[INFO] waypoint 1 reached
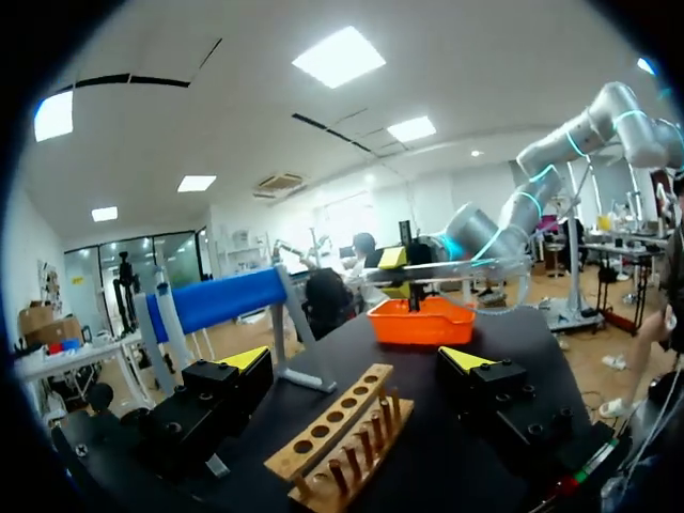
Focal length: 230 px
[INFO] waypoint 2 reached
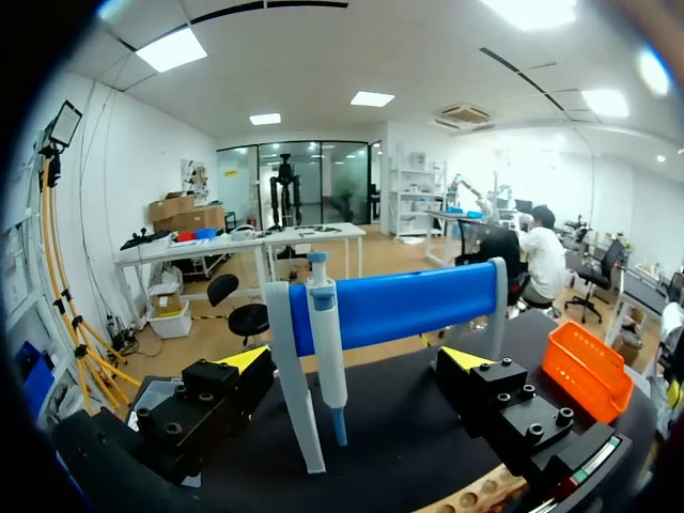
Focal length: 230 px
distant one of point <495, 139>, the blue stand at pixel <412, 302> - point <495, 139>
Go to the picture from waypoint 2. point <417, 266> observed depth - 10.3 ft
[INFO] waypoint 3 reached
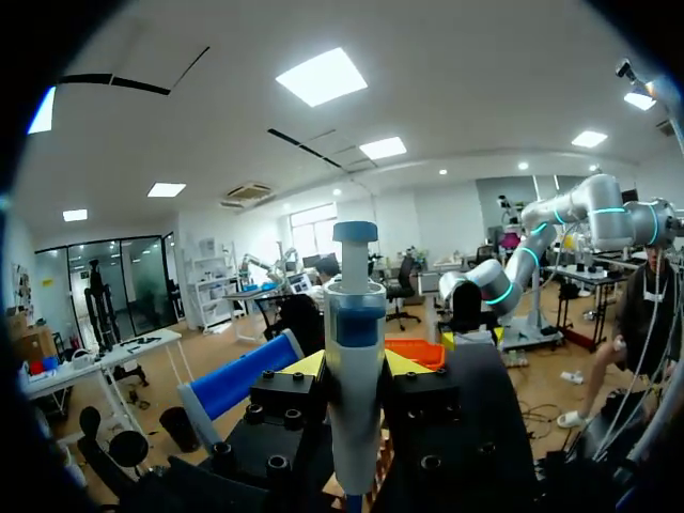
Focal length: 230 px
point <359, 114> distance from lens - 6.9 ft
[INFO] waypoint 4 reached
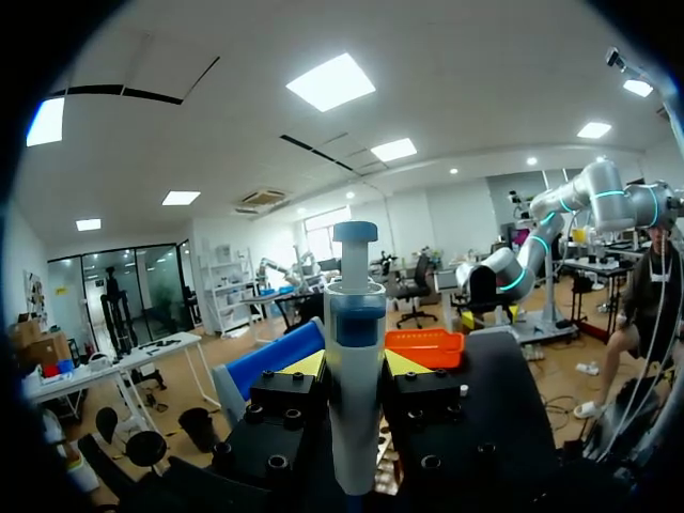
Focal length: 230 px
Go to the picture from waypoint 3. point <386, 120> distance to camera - 7.4 ft
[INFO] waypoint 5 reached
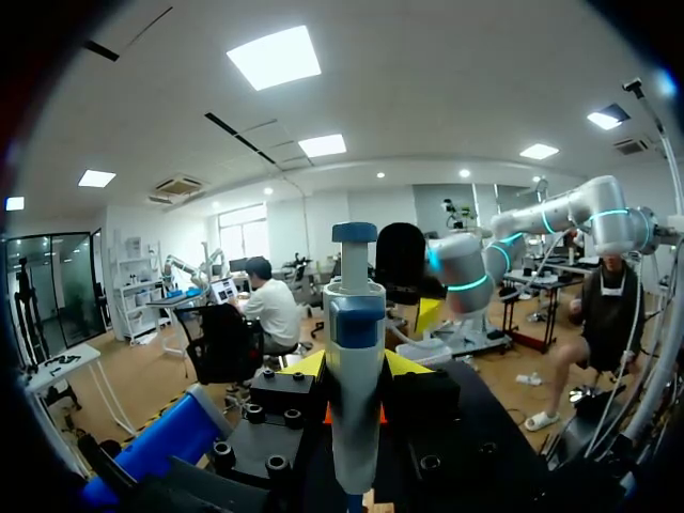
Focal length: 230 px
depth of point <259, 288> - 6.0 ft
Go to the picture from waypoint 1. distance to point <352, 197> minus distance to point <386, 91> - 13.2 ft
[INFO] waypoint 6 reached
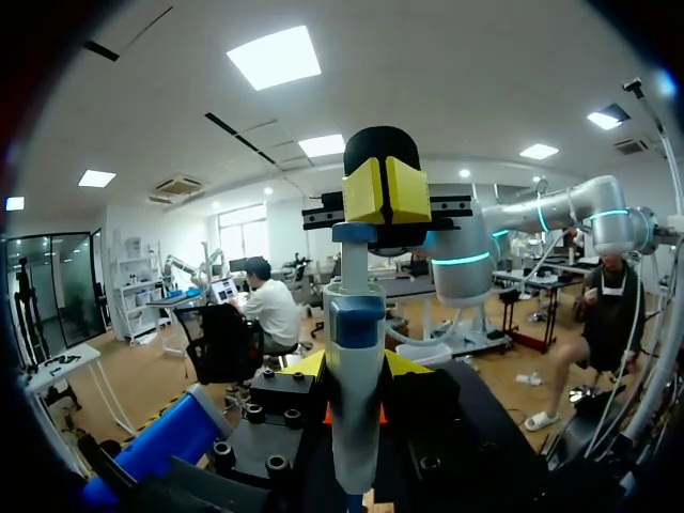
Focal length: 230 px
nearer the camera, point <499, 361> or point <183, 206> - point <499, 361>
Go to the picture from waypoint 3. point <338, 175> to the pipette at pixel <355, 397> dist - 14.4 ft
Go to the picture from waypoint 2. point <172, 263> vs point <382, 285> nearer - point <382, 285>
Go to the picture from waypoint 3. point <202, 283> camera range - 12.6 ft
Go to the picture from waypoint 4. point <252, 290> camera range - 16.1 ft
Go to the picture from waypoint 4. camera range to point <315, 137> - 7.9 ft
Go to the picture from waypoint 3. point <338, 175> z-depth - 13.4 ft
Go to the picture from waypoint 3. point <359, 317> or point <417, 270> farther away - point <417, 270>
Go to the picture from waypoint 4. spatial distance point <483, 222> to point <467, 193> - 2.6 ft
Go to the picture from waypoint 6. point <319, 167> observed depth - 11.8 ft
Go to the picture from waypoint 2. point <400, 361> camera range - 1.5 ft
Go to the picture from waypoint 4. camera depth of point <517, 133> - 7.7 ft
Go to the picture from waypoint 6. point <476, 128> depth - 7.6 ft
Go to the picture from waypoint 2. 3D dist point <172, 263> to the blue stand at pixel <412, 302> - 10.7 ft
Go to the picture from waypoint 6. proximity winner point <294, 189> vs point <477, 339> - point <477, 339>
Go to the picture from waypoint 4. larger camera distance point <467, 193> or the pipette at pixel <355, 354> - point <467, 193>
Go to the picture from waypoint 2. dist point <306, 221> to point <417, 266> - 11.4 ft
